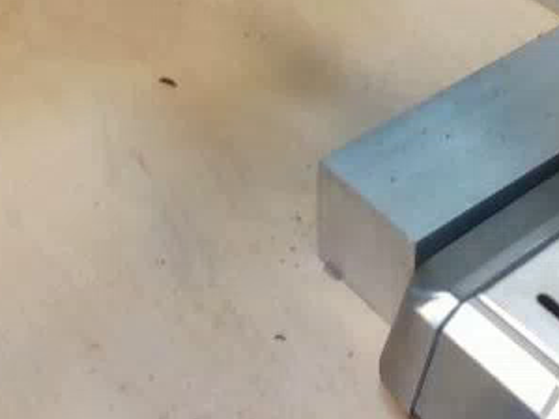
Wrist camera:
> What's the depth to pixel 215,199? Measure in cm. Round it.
45 centimeters.
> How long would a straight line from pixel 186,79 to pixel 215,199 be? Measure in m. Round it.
0.08 meters.
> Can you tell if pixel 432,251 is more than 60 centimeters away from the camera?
No.
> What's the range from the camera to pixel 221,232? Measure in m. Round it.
0.44 meters.
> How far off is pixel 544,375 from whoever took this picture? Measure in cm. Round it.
32 centimeters.
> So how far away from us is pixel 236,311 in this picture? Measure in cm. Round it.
41 centimeters.
